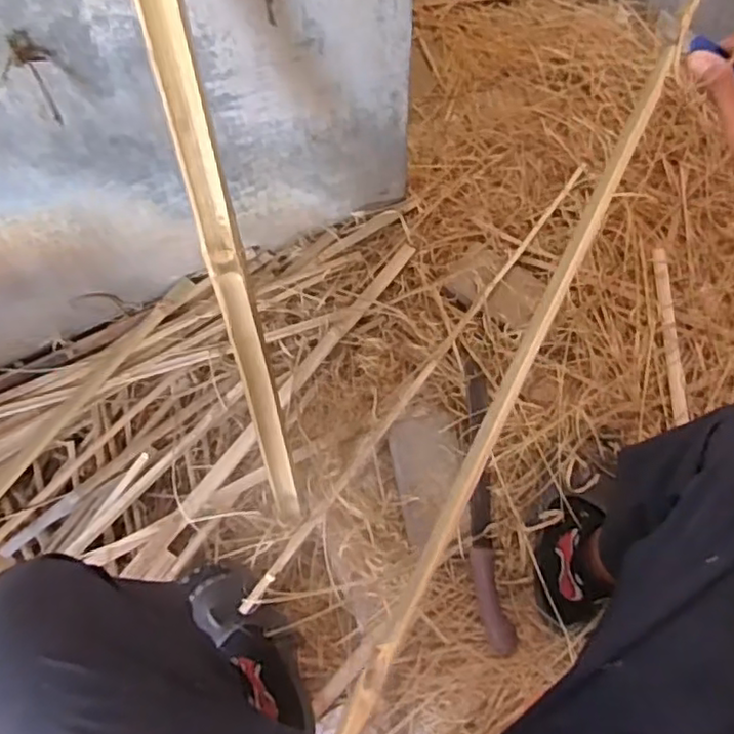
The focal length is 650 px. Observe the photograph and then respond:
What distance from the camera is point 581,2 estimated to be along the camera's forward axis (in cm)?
128.5

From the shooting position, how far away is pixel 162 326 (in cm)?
103.1

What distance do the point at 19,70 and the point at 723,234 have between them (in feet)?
3.398

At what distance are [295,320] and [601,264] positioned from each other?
50.3 centimetres

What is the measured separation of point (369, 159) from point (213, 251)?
0.392 meters

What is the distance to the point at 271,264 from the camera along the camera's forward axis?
3.554ft

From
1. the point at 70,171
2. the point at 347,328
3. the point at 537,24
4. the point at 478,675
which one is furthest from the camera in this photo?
the point at 537,24

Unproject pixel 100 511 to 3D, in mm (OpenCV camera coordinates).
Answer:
(-362, 193, 959)

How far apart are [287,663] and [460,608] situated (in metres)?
0.240

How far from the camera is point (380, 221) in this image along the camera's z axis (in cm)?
109.6

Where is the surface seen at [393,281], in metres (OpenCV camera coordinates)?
(0.049, -0.146, 1.065)

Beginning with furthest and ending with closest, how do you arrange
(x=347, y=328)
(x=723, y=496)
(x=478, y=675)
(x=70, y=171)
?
(x=347, y=328) > (x=478, y=675) > (x=70, y=171) > (x=723, y=496)

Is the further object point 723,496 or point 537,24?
point 537,24

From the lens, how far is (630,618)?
1.739 feet

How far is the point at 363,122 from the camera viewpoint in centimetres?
91.5

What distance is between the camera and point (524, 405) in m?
0.985

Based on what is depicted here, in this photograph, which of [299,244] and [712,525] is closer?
[712,525]

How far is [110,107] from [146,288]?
1.185 ft

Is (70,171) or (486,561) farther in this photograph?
(486,561)

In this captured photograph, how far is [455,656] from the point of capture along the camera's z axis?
0.882m

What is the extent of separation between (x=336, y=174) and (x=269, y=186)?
4.40 inches

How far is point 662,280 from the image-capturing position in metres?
0.992

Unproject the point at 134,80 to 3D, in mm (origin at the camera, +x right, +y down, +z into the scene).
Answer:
(-253, -321, 723)
